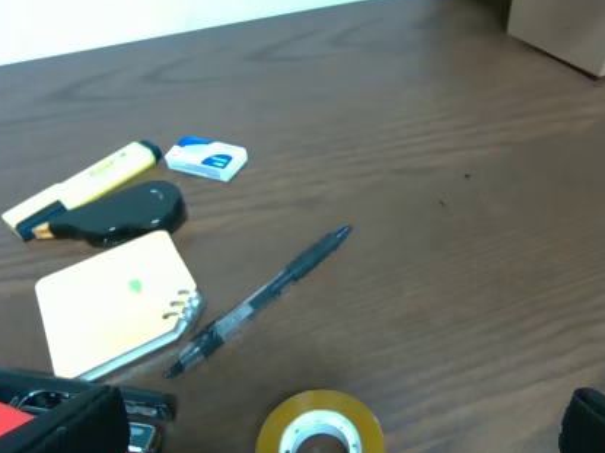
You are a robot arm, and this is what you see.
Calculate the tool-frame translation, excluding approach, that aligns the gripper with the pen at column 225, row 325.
To line the gripper up with the pen at column 225, row 325 in its own frame, it should move 64 millimetres left and 83 millimetres down.
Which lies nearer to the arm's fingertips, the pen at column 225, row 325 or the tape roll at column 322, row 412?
The tape roll is the closer one.
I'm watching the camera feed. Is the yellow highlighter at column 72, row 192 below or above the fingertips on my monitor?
The yellow highlighter at column 72, row 192 appears above the fingertips in the 2D image.
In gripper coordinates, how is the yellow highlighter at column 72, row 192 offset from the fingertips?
It's 189 millimetres left, 40 millimetres down and 242 millimetres forward.
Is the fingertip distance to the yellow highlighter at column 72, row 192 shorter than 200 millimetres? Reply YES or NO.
NO
